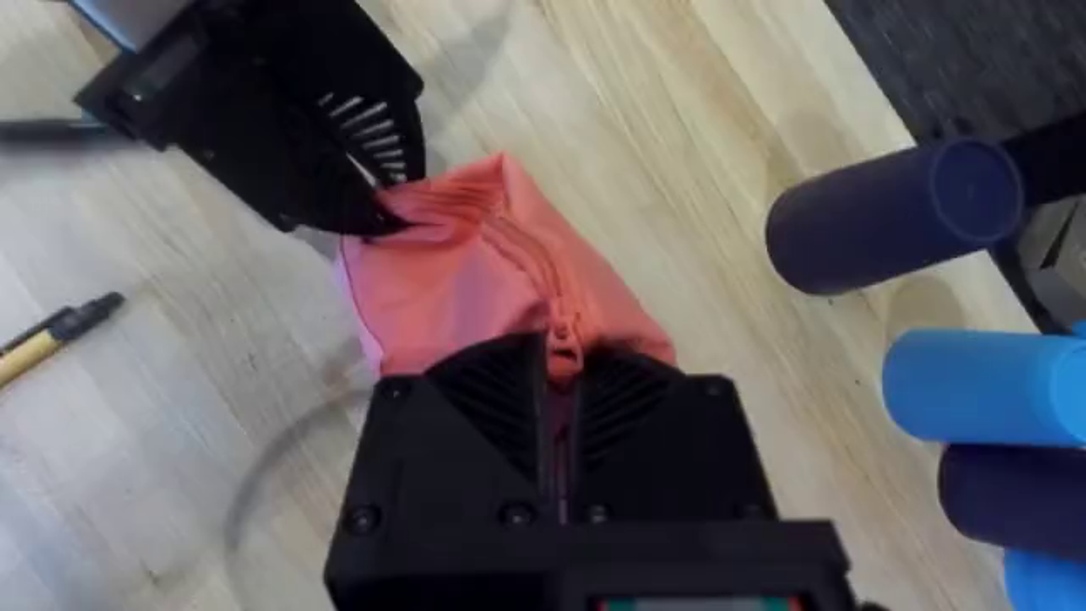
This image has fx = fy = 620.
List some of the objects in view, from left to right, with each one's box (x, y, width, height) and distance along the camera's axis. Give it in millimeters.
yellow and black pen: [0, 292, 124, 97], 307 mm
dark navy cylinder: [765, 139, 258, 155], 325 mm
blue cylinder: [882, 329, 204, 117], 359 mm
dark navy cylinder: [938, 445, 148, 115], 347 mm

